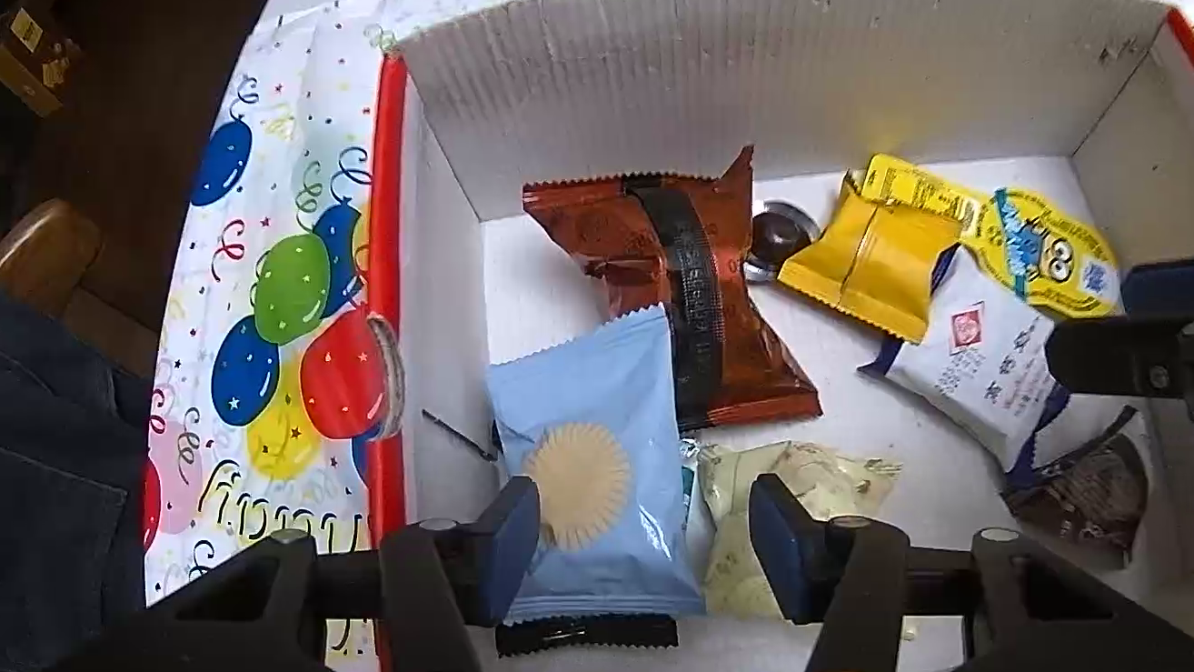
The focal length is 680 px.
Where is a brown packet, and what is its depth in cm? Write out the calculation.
Location: (681, 306)
Endpoints: (637, 176), (703, 426)
Size in the image = √((703 − 637)² + (426 − 176)²) = 259 px
True size ≈ 8.5 cm
Distance = focal length × true size / size in the image = 680 × 8.5 / 259 = 22.3 cm
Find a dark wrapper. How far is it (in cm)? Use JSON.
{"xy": [1089, 496], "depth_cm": 20.1}
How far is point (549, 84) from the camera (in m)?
0.21
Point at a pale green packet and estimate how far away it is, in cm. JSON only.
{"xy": [831, 482], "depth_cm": 19.6}
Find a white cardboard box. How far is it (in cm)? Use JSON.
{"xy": [743, 69], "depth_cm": 21.3}
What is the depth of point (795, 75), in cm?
21.8
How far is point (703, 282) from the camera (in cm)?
20.5
